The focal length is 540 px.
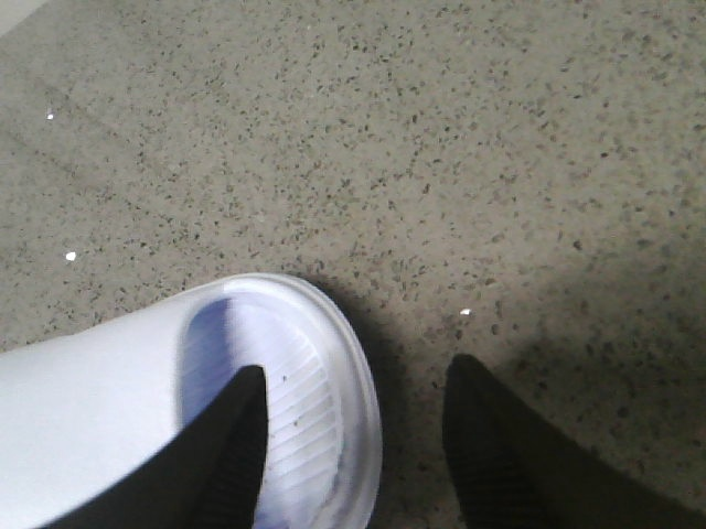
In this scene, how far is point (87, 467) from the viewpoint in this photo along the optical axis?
0.463 ft

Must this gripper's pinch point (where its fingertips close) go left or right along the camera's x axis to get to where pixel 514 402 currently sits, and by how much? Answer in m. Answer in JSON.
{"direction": "right", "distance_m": 0.026}

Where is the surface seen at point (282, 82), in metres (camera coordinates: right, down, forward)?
(-0.033, -0.078, 0.245)

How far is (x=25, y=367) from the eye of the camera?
0.168 m

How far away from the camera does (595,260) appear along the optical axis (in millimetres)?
150

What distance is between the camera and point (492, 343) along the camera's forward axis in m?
0.154

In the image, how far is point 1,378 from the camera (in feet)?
0.543

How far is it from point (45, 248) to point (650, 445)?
277 mm

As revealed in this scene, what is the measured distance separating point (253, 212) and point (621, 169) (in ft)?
0.442

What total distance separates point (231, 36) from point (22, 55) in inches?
8.42

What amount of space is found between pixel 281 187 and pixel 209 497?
0.520 feet

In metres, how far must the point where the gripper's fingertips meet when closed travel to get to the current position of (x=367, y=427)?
0.020

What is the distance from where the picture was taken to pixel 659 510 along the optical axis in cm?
6.2

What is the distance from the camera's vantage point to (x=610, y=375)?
0.450ft

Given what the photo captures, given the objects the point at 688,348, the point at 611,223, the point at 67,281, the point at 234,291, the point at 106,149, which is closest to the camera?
the point at 688,348

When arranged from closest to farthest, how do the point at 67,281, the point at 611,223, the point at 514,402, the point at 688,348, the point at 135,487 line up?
the point at 135,487, the point at 514,402, the point at 688,348, the point at 611,223, the point at 67,281

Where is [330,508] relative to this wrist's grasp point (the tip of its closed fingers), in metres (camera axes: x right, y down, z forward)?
(-0.007, 0.029, 0.012)

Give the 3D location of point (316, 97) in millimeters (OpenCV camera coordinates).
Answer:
(-17, -66, 231)

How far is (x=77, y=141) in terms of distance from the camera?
1.008 ft

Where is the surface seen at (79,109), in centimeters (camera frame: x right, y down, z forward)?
(-16.3, -8.5, 32.1)

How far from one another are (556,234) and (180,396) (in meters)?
0.116

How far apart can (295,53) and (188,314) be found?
0.460 ft

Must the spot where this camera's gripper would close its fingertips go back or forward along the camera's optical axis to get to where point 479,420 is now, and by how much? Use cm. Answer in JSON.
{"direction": "back", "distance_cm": 2.8}

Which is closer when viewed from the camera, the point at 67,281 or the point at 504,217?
the point at 504,217

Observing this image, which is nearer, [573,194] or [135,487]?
[135,487]

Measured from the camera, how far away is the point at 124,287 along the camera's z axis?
23.8cm

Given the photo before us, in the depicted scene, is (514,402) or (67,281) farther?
(67,281)
